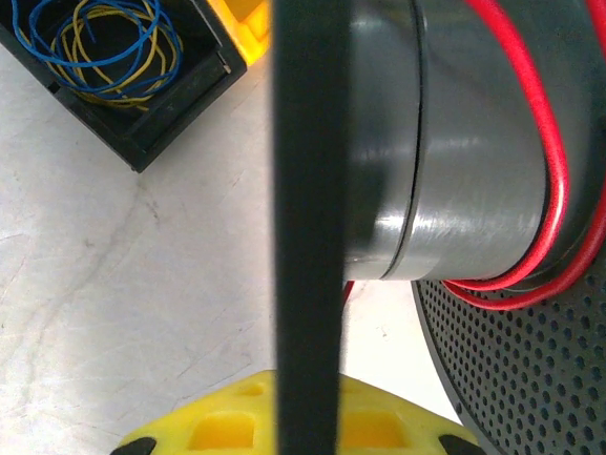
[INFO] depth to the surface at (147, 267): 32 cm
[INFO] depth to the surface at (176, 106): 31 cm
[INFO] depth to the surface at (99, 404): 30 cm
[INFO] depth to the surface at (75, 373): 30 cm
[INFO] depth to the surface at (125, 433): 30 cm
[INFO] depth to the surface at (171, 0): 30 cm
